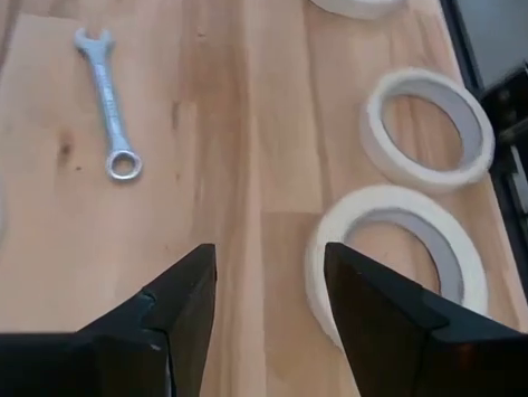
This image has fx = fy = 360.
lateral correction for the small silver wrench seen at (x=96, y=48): left
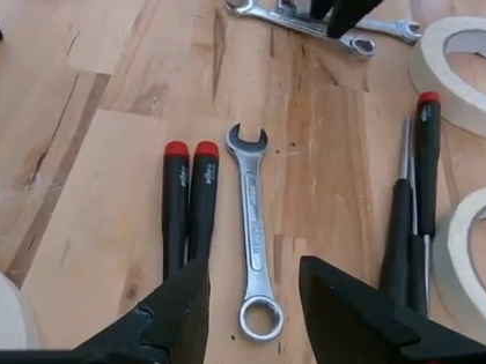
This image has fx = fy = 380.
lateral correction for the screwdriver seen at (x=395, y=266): right
